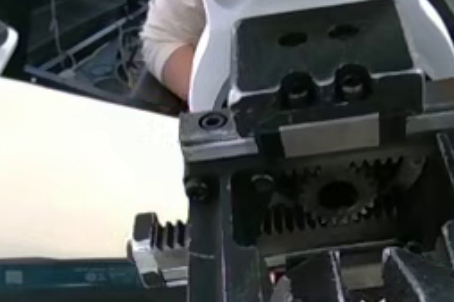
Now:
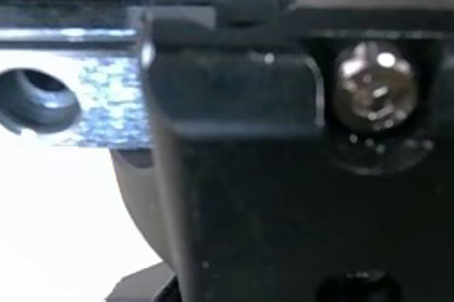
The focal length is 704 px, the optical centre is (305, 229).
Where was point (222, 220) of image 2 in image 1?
moved
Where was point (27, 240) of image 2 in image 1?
out of view
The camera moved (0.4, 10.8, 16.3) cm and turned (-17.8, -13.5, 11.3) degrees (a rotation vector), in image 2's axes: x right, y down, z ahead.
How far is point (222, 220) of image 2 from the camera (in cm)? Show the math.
In image 1: it moved, so can't triangulate
Depth ~ 4.9 cm
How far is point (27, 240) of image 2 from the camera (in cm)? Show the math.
In image 1: out of view, so can't triangulate
Depth ~ 11.1 cm
